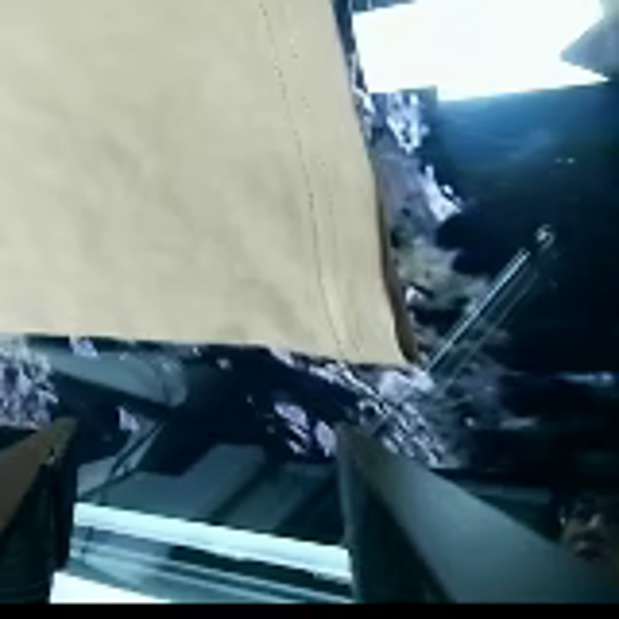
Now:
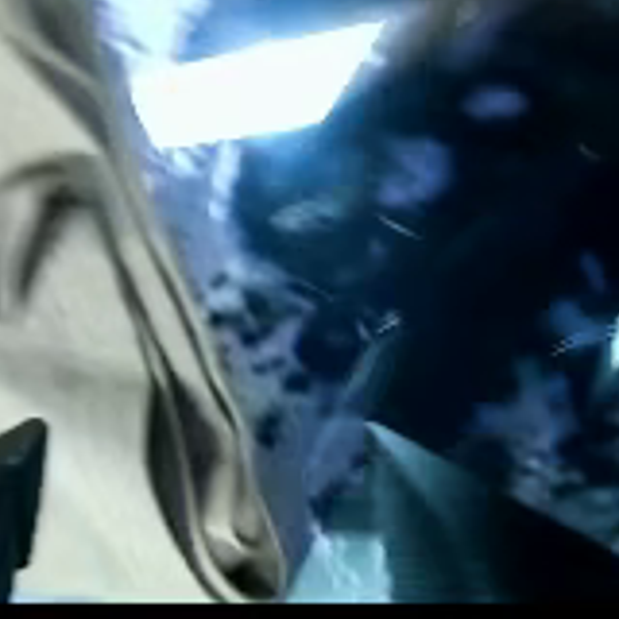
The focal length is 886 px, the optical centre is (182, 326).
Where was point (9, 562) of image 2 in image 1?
on the gripper
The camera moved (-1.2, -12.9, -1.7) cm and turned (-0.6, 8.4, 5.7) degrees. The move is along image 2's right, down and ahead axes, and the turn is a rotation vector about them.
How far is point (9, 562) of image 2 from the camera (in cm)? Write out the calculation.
Same point in image 1: it moves with the camera, so can't triangulate
Depth ≈ 16.8 cm
